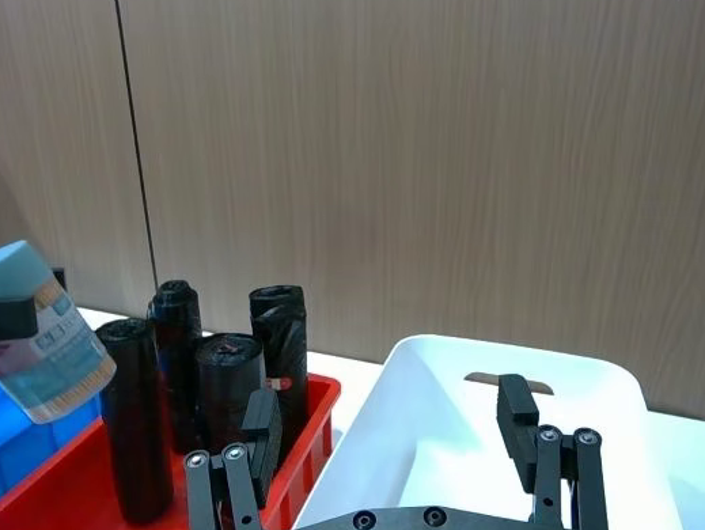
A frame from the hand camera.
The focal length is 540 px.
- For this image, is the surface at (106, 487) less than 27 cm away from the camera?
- no
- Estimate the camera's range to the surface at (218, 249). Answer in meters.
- roughly 0.69 m
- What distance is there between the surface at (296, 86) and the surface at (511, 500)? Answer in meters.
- roughly 0.46 m
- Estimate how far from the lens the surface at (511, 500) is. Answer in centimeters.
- roughly 45 cm
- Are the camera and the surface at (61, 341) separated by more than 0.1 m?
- yes
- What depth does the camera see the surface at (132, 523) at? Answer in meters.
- roughly 0.43 m
